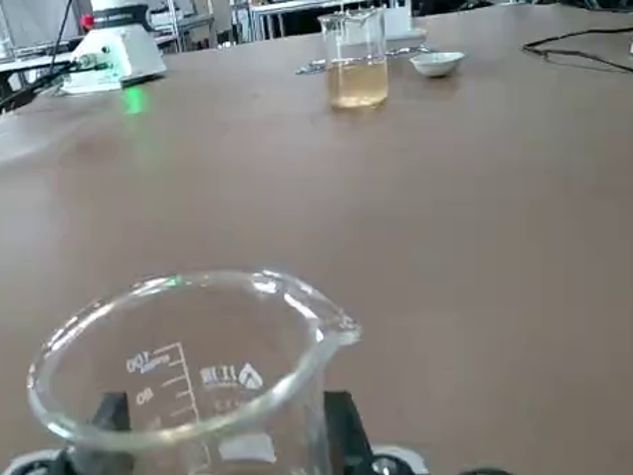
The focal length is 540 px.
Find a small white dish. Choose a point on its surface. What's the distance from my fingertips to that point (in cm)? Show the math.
Where the fingertips would meet: pixel (227, 407), depth ~ 15.6 cm
Small white dish: pixel (438, 64), depth ~ 68.4 cm
Ahead = object depth - fingertip depth = 68.4 - 15.6 = 52.8 cm
Right of the fingertips ~ 24.1 cm
Down from the fingertips ~ -25.3 cm
Total distance = sqrt(ahead**2 + right**2 + down**2) = sqrt(52.8**2 + 24.1**2 + (-25.3)**2) = 63.3 cm
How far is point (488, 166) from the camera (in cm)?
37.7
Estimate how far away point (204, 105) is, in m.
0.77
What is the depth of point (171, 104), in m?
0.82
